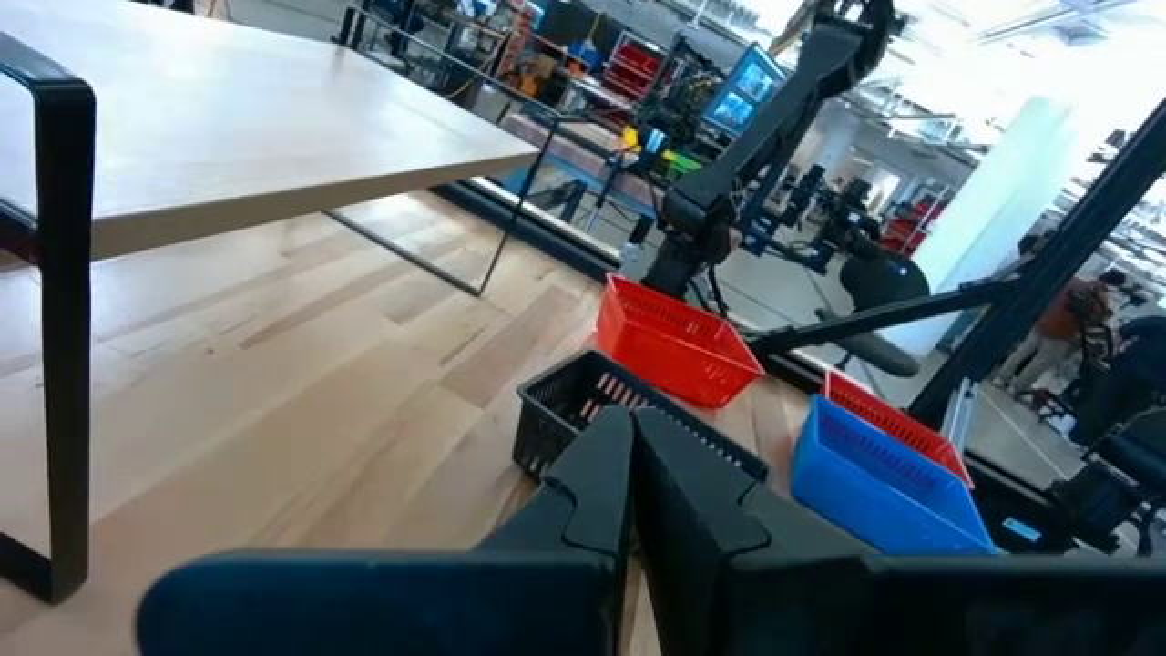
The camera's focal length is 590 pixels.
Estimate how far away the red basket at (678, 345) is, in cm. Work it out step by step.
True span ≈ 16.0 cm
Edges: (600, 315), (753, 380)
Span in the image = √((753 - 600)² + (380 - 315)²) = 166 px
Distance from the camera = focal length × true span / span in the image = 590 × 16.0 / 166 = 56.9 cm
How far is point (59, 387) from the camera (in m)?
0.15
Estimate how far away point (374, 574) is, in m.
0.03
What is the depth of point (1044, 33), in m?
3.15
